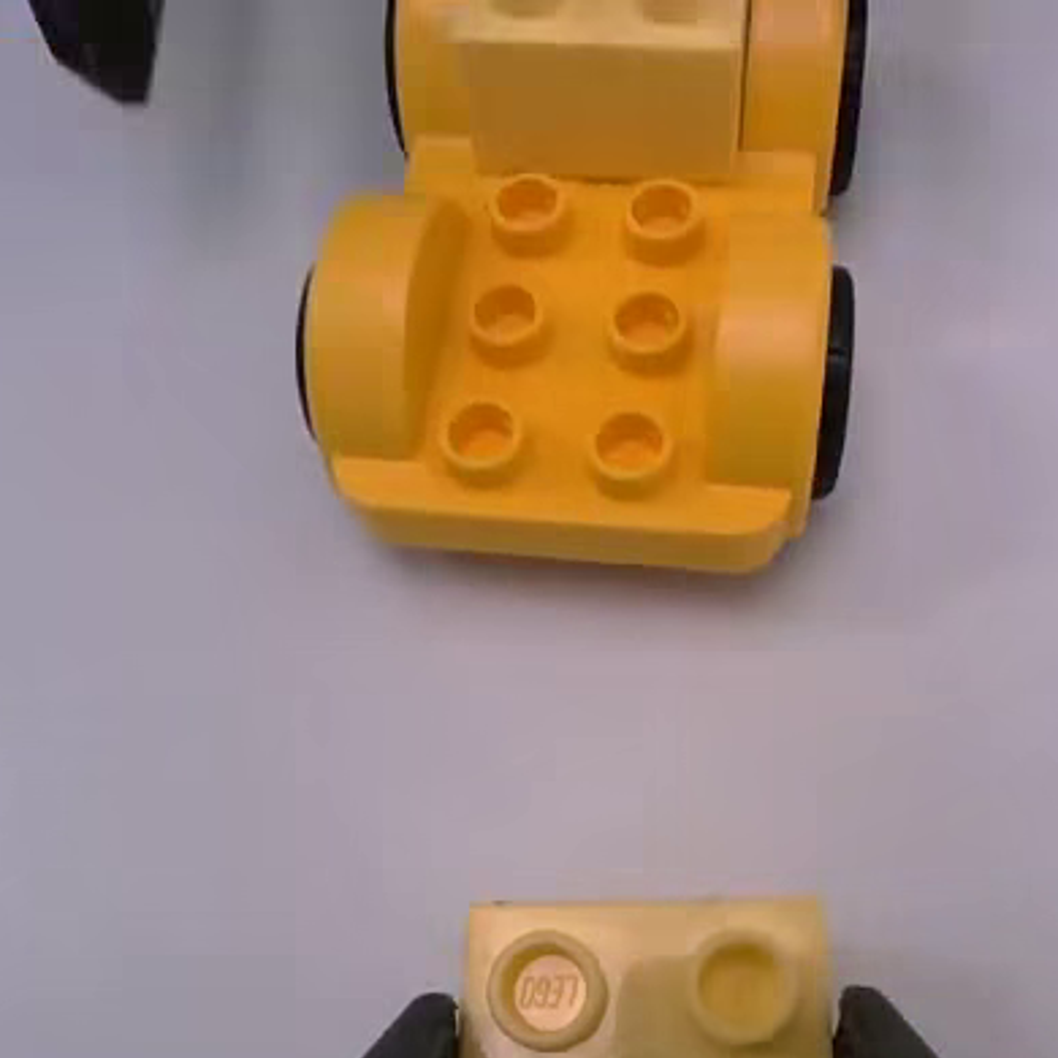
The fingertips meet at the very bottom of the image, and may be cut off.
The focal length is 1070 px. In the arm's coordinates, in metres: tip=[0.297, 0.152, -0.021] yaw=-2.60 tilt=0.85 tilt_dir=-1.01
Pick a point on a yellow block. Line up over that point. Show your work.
Yellow block: at (562, 367)
Spot straight below the gripper: (653, 1053)
Offset right in the picture ~ -0.009 m
Offset up in the picture ~ 0.073 m
Picture right, in the arm's axes = (cos(yaw), sin(yaw)) = (cos(-2.60), sin(-2.60)) = (-0.857, -0.516)
Picture up, in the arm's axes = (-sin(yaw), cos(yaw)) = (0.516, -0.857)
Move = offset right * picture right + offset up * picture up = -0.009 * (-0.857, -0.516) + 0.073 * (0.516, -0.857) = (0.045, -0.058) m
Target = tip + move = (0.297, 0.152) + (0.045, -0.058) = (0.342, 0.094) m
Distance to move = sqrt(0.045**2 + (-0.058)**2) = 0.073 m
Lined up already (within 0.02 m)? 0.073 >= 0.02, so no
